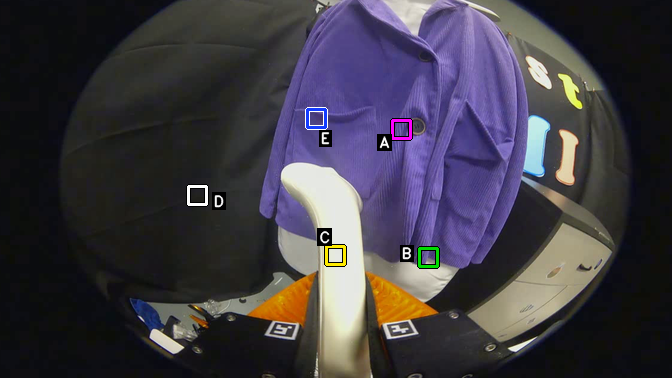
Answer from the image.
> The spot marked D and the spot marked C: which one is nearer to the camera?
Closer: the spot marked C
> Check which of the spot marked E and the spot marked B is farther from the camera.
It's the spot marked E.
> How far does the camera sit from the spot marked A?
Close to 216 mm.
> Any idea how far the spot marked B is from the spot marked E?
That's roughly 283 mm.
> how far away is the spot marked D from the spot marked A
748 mm
